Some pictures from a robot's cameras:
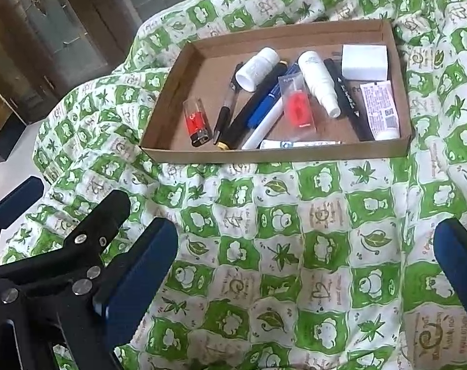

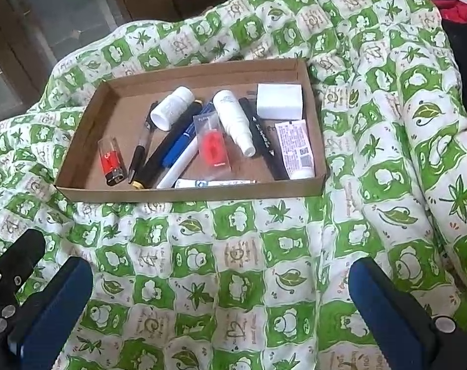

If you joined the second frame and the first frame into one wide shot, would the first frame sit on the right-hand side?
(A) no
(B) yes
A
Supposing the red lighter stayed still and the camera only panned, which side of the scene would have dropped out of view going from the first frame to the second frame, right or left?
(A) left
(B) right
A
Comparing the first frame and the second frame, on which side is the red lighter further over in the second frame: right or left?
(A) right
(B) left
B
